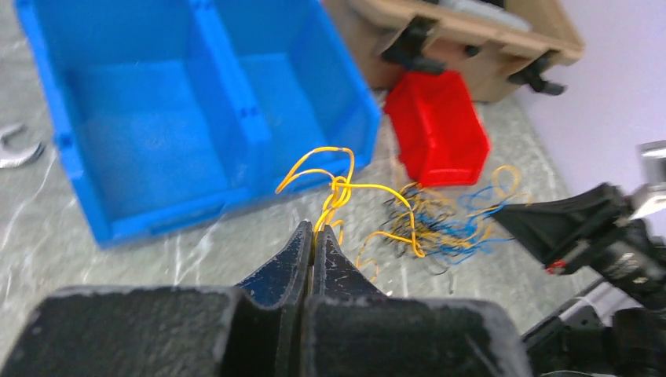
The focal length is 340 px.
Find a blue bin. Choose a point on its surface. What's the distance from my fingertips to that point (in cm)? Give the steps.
Where the fingertips would meet: pixel (318, 230), depth: about 14.9 cm
Blue bin: pixel (199, 88), depth: about 40.4 cm
Ahead = object depth - fingertip depth = 40.4 - 14.9 = 25.5 cm
Right of the fingertips: about -15.2 cm
Down from the fingertips: about -14.0 cm
Straight-line distance = sqrt(ahead^2 + right^2 + down^2) = sqrt(25.5^2 + (-15.2)^2 + (-14.0)^2) = 32.8 cm
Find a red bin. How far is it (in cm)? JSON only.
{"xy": [433, 145], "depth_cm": 46.5}
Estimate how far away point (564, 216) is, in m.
0.354
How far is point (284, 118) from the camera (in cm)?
47.4
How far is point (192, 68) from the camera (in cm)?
40.9
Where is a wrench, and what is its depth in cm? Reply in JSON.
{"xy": [17, 160], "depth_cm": 32.2}
